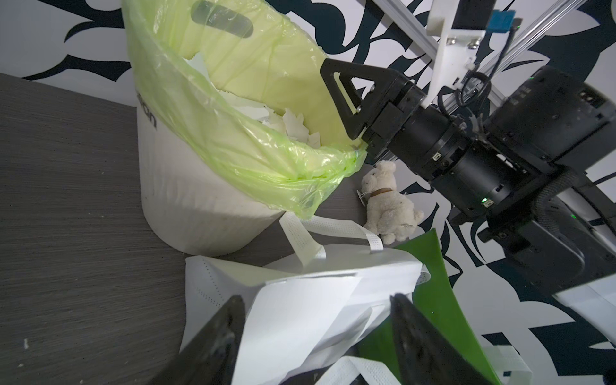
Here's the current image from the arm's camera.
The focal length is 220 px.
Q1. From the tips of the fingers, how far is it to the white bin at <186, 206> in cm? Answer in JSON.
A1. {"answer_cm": 19.7}

